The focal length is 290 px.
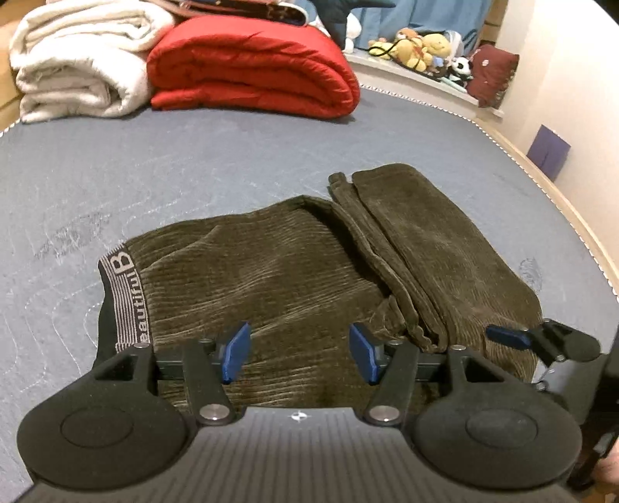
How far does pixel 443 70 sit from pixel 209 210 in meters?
1.524

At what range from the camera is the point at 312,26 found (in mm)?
669

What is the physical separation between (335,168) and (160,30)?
2.019 ft

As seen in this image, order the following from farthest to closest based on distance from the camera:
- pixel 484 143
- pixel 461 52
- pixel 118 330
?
pixel 461 52
pixel 484 143
pixel 118 330

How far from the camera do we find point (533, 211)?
2.153 feet

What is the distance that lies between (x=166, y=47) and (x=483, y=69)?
1495 mm

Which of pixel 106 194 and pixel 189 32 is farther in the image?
pixel 189 32

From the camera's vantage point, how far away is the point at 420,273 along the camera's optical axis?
1.042ft

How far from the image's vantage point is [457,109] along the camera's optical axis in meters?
1.197

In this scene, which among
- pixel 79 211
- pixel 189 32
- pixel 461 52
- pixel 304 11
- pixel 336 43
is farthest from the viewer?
pixel 461 52

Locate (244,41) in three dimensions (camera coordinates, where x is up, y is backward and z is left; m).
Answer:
(0.510, -0.526, 0.131)

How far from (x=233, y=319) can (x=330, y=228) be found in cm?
19.1

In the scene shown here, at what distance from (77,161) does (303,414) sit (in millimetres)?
657

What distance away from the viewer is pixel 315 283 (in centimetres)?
32.9

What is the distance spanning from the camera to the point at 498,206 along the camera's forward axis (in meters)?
0.608

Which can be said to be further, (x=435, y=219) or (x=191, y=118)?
(x=191, y=118)

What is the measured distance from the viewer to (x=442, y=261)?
13.96 inches

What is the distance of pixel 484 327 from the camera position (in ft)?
0.890

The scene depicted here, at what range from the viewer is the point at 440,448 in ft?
0.149

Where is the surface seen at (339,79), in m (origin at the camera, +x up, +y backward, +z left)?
(0.458, -0.630, -0.098)

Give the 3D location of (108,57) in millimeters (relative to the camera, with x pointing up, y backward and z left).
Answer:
(535, -493, 510)

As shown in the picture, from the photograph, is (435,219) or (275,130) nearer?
(435,219)

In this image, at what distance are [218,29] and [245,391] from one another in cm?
74.6
